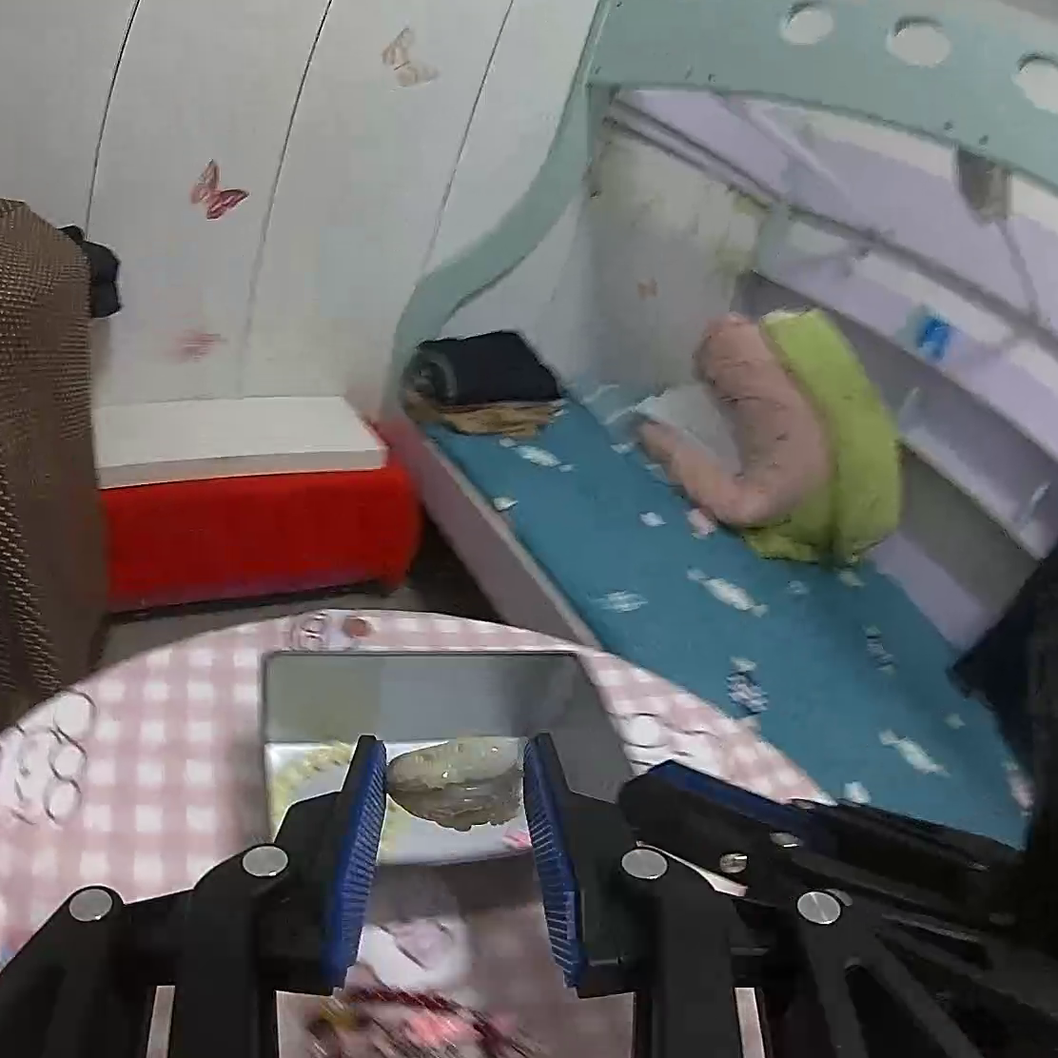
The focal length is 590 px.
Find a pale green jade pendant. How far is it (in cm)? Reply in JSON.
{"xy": [458, 792], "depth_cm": 12.9}
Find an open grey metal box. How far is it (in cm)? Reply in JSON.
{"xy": [305, 692], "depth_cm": 24.6}
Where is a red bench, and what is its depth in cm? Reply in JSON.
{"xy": [258, 530], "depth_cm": 115.8}
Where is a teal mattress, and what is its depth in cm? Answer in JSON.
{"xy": [743, 616], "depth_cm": 103.9}
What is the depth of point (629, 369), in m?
1.749
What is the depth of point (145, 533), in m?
1.032
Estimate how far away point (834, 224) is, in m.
1.333
